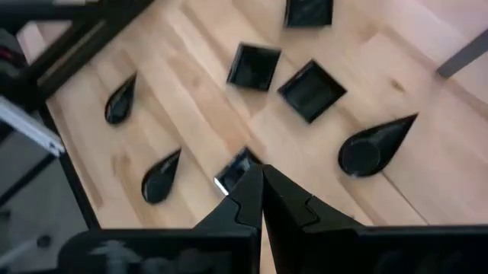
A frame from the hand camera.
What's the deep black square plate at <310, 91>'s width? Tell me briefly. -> That'd be about 58mm.
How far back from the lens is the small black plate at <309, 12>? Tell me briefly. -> Looks like 336mm.
